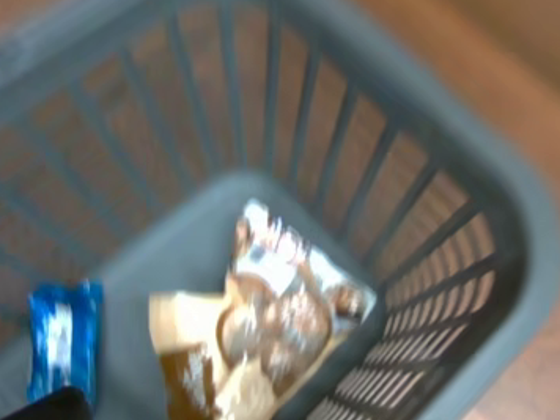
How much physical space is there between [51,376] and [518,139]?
54.5 cm

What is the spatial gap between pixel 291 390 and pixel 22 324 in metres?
0.241

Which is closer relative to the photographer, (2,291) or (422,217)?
(422,217)

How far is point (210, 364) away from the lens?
1.423 feet

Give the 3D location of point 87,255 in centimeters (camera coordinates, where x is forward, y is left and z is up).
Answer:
(47.0, 16.6, -4.1)

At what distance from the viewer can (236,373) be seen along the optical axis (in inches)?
16.92

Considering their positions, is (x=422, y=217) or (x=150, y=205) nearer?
(x=422, y=217)

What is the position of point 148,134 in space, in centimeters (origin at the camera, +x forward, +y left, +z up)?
(39.7, 9.5, 5.5)

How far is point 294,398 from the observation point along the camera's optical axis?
45.4cm

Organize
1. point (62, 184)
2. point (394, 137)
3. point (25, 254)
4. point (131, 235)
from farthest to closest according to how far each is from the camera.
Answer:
point (131, 235)
point (25, 254)
point (62, 184)
point (394, 137)

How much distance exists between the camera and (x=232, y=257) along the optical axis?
1.648 ft

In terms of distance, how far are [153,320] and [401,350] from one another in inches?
8.86

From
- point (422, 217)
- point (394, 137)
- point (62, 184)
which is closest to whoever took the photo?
point (394, 137)

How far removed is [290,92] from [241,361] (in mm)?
227

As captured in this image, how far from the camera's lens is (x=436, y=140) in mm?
277

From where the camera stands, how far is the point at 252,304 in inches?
18.35

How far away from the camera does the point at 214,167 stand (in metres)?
0.505

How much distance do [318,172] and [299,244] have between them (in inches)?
4.08

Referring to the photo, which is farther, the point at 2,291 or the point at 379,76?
the point at 2,291

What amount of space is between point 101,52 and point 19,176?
0.099m

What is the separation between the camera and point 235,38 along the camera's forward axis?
1.154ft

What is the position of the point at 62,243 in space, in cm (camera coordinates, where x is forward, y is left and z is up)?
(42.9, 17.0, -2.7)

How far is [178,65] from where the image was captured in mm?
355
